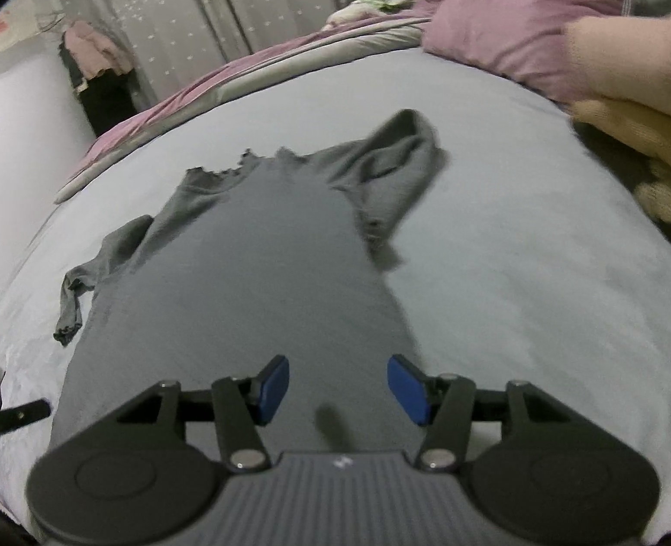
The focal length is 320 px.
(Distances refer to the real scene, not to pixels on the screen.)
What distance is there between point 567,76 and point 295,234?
43.2 centimetres

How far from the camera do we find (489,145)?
315 millimetres

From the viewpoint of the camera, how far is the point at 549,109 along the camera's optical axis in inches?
13.40

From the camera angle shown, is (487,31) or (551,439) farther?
(487,31)

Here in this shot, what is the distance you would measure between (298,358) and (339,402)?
0.045 metres

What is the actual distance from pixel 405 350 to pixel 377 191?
6.77 inches

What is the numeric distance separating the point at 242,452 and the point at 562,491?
6.2cm

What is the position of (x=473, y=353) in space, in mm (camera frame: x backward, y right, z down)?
(-174, 82, 47)

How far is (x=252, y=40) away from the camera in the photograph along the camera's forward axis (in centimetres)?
184.3

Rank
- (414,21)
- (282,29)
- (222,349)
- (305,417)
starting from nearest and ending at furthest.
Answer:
(305,417) < (222,349) < (414,21) < (282,29)

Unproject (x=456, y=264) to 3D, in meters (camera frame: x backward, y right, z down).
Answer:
(-0.222, 0.088, -0.007)

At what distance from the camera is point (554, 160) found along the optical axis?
0.874 feet

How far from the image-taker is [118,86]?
5.843ft

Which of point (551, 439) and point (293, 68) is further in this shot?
point (293, 68)

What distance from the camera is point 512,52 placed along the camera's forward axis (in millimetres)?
375

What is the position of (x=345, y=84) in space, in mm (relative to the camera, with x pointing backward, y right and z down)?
(-637, 20, -426)

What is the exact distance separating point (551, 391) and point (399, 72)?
0.698m

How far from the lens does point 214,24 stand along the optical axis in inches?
67.11

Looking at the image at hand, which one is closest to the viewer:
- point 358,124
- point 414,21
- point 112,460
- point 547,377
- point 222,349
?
point 112,460

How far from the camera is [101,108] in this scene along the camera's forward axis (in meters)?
1.795

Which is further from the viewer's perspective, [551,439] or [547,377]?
[547,377]

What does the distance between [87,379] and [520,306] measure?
1.364 feet

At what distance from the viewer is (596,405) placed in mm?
122
